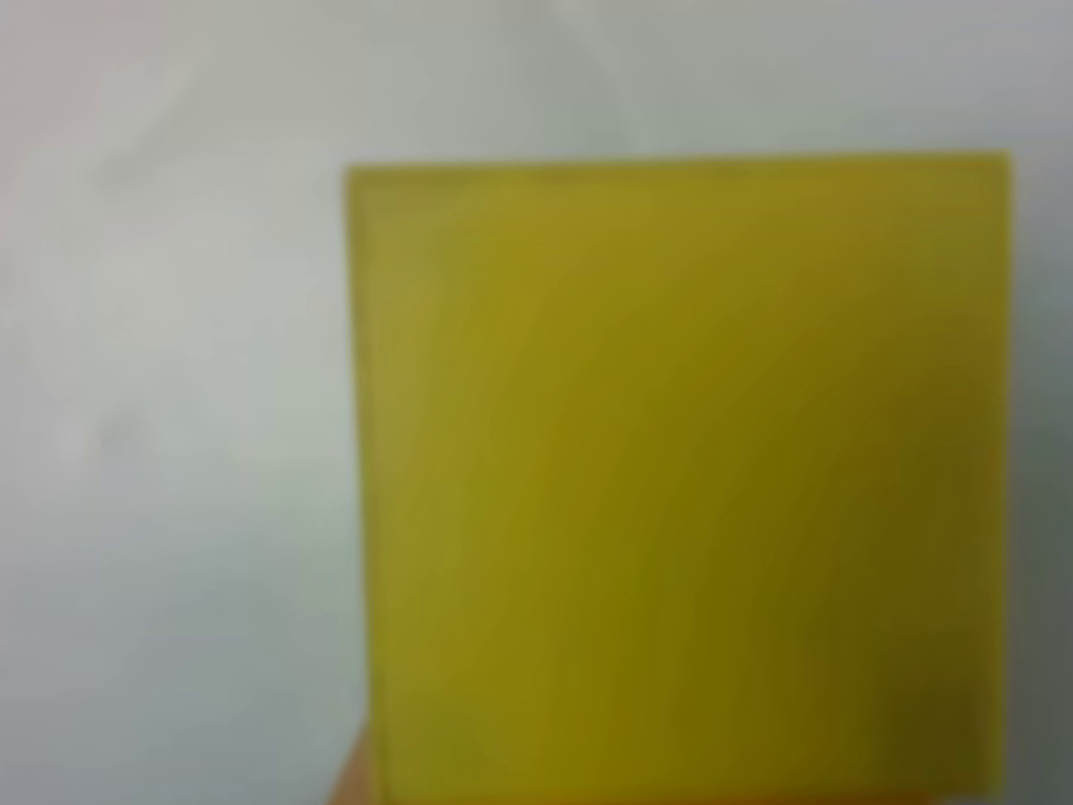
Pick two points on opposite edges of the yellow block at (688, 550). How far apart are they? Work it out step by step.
Physical span ~ 4.4 cm
Edges: (678, 164), (695, 798)
Apparent span = sqrt((695 - 678)**2 + (798 - 164)**2) = 634 px
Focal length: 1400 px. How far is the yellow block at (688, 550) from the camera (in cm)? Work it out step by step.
Distance = focal length * physical span / apparent span = 1400 * 4.4 / 634 = 9.7 cm
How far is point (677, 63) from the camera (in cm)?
14.8
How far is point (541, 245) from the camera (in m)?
0.094
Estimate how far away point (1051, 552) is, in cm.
15.4
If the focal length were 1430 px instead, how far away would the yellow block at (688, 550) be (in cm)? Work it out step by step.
Distance = focal length * physical span / apparent span = 1430 * 4.4 / 634 = 9.9 cm
